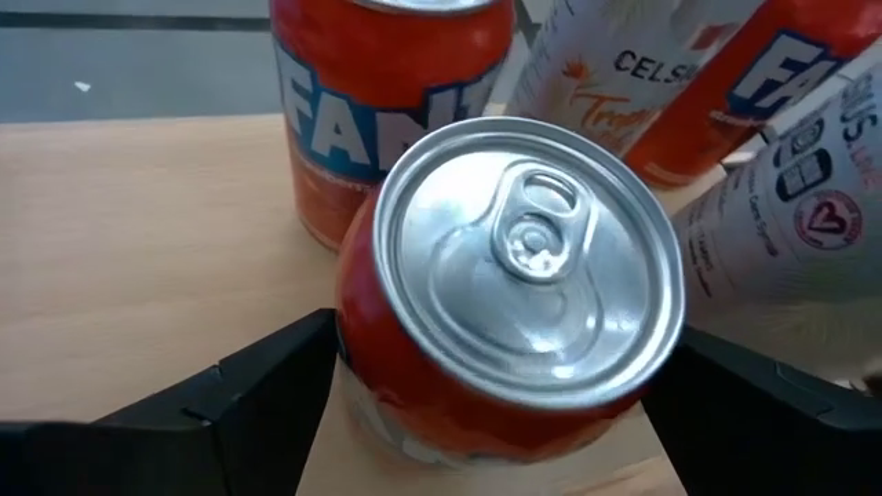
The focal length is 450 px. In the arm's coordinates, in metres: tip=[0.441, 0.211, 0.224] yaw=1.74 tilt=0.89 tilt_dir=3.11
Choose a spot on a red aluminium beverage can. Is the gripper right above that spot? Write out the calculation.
Red aluminium beverage can: pixel (510, 283)
Spot straight below the gripper: (485, 329)
Gap right in the image ~ -0.009 m (measured in the arm's xy plane; from this camera angle, the point appears right of the landing spot)
Gap up in the image ~ -0.008 m (measured in the arm's xy plane; from this camera angle, the point appears above the landing spot)
Image right, in the arm's axes = (cos(yaw), sin(yaw)) = (cos(1.74), sin(1.74)) = (-0.168, 0.986)
Image up, in the arm's axes = (-sin(yaw), cos(yaw)) = (-0.986, -0.168)
Move = gap right * image right + gap up * image up = -0.009 * (-0.168, 0.986) + (-0.008) * (-0.986, -0.168) = (0.009, -0.008) m
Goal = tip + move = (0.441, 0.211) + (0.009, -0.008) = (0.450, 0.203) m
Distance to move = sqrt(0.009**2 + (-0.008)**2) = 0.012 m
Lined up (within 0.02 m)? 0.012 < 0.02, so yes
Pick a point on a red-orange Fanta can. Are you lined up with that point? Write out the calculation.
Red-orange Fanta can: pixel (390, 62)
Spot straight below the gripper: (485, 329)
Gap right in the image ~ -0.030 m
Gap up in the image ~ 0.051 m
Image right, in the arm's axes = (cos(yaw), sin(yaw)) = (cos(1.74), sin(1.74)) = (-0.168, 0.986)
Image up, in the arm's axes = (-sin(yaw), cos(yaw)) = (-0.986, -0.168)
Move = gap right * image right + gap up * image up = -0.030 * (-0.168, 0.986) + 0.051 * (-0.986, -0.168) = (-0.045, -0.038) m
Goal = tip + move = (0.441, 0.211) + (-0.045, -0.038) = (0.396, 0.173) m
Distance to move = sqrt((-0.045)**2 + (-0.038)**2) = 0.059 m
Lined up (within 0.02 m)? 0.059 >= 0.02, so no
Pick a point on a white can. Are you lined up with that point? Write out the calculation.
White can: pixel (623, 50)
Spot straight below the gripper: (485, 329)
Gap right in the image ~ 0.041 m
Gap up in the image ~ 0.084 m
Image right, in the arm's axes = (cos(yaw), sin(yaw)) = (cos(1.74), sin(1.74)) = (-0.168, 0.986)
Image up, in the arm's axes = (-sin(yaw), cos(yaw)) = (-0.986, -0.168)
Move = gap right * image right + gap up * image up = 0.041 * (-0.168, 0.986) + 0.084 * (-0.986, -0.168) = (-0.090, 0.026) m
Goal = tip + move = (0.441, 0.211) + (-0.090, 0.026) = (0.351, 0.237) m
Distance to move = sqrt((-0.090)**2 + 0.026**2) = 0.094 m
Lined up (within 0.02 m)? 0.094 >= 0.02, so no
